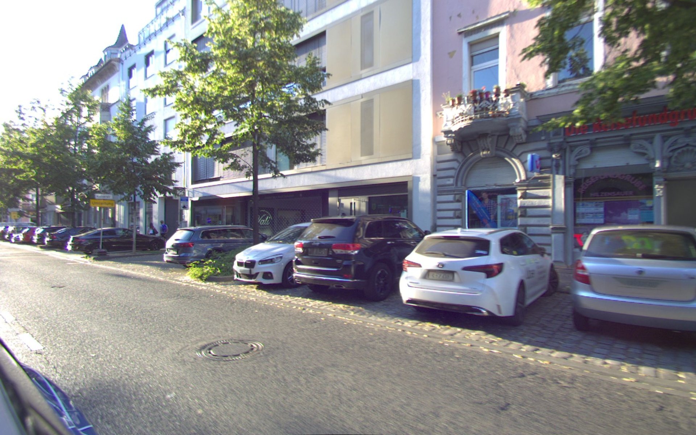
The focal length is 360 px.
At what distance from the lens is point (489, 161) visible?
1209 cm

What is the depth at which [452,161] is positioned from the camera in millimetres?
12625

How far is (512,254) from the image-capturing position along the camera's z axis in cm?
552

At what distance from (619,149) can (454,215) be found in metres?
4.84

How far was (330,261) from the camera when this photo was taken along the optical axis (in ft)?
22.9

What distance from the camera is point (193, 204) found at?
24.5 metres

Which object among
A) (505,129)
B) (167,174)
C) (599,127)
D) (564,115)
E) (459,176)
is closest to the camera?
(564,115)

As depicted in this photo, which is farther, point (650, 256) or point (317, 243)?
point (317, 243)

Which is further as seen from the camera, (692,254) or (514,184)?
(514,184)

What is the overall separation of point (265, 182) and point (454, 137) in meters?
10.7

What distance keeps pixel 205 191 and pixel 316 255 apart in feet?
59.6

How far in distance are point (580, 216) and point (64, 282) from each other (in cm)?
1474

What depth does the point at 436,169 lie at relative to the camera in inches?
513

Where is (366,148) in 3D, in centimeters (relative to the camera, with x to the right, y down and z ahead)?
(98, -271, 1483)

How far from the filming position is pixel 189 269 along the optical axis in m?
10.7

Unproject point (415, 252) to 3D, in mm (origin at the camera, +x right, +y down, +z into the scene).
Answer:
(1179, 568, 5879)

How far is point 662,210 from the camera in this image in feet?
29.9

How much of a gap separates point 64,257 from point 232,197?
911 cm

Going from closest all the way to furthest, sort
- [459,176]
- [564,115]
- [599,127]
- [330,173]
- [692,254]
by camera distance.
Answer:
[692,254] < [564,115] < [599,127] < [459,176] < [330,173]

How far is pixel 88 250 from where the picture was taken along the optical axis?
18.4 metres

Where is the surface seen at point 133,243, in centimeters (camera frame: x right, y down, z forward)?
(-1053, 133, 1824)

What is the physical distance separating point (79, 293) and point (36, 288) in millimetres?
1912

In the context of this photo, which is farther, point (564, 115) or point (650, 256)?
point (564, 115)
